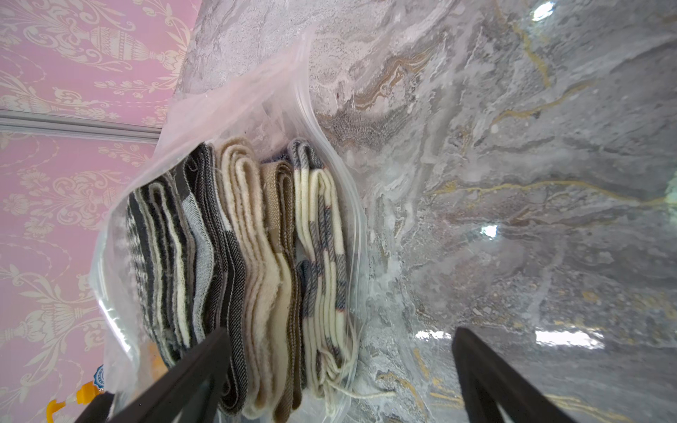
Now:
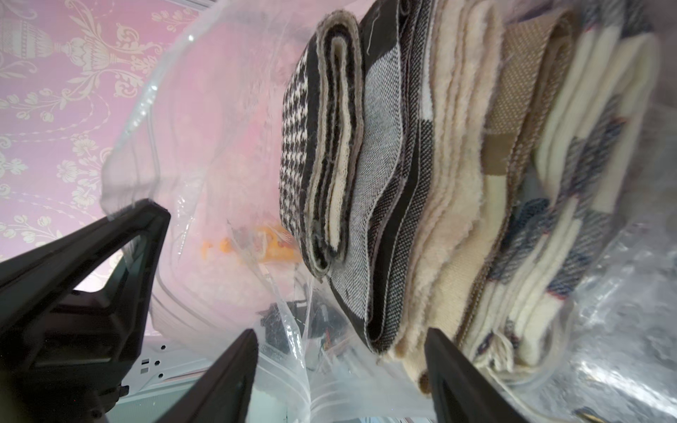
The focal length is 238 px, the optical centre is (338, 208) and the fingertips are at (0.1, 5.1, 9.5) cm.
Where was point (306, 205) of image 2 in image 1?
[154, 319]
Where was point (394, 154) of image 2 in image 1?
[210, 260]
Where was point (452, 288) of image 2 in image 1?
[278, 335]
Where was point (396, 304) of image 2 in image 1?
[241, 367]
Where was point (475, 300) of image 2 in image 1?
[298, 335]
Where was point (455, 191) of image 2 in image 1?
[264, 268]
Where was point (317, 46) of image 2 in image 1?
[135, 195]
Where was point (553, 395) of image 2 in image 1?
[367, 374]
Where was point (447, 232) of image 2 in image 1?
[264, 298]
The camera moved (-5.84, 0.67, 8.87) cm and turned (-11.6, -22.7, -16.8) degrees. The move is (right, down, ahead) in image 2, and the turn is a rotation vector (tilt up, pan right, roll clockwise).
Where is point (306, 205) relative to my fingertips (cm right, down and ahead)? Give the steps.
In image 1: (154, 319)
Lens distortion: small
Without the rotation = (154, 319) rotated by (11.6, 22.7, 16.8) degrees = (267, 218)
Shift in x = 267 - 306 = -39 px
Pixels from centre = 267 - 338 = -71 px
Depth = (focal length × move right - pixels from centre × move ahead) / shift = (238 × (-5.84) - (-71) × 8.87) / (-39) = (-1389.92 - (-629.77)) / (-39) = -760.15 / (-39) = 19.5 cm
Right of the camera = (x - centre x) × depth / focal length = (306 - 338) × 19.5 / 238 = -2.6 cm
Down from the camera = (y - centre y) × depth / focal length = (205 - 208) × 19.5 / 238 = -0.2 cm
From the fingertips = (right, down, depth) - fingertips = (-2.6, -0.2, 19.5) - (0.1, 5.1, 9.5) = (-2.7, -5.3, 10.0) cm
Between the fingers? no
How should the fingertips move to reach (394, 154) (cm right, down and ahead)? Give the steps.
In image 1: (210, 260)
Lens distortion: small
Without the rotation = (210, 260) rotated by (11.6, 22.7, 16.8) degrees = (313, 187)
Shift in x = 313 - 394 = -81 px
Pixels from centre = 313 - 338 = -25 px
Depth = (focal length × move right - pixels from centre × move ahead) / shift = (238 × (-5.84) - (-25) × 8.87) / (-81) = (-1389.92 - (-221.75)) / (-81) = -1168.17 / (-81) = 14.4 cm
Right of the camera ≈ 3.4 cm
Down from the camera ≈ -3.0 cm
From the fingertips = (right, down, depth) - fingertips = (3.4, -3.0, 14.4) - (0.1, 5.1, 9.5) = (3.3, -8.1, 4.9) cm
Between the fingers? no
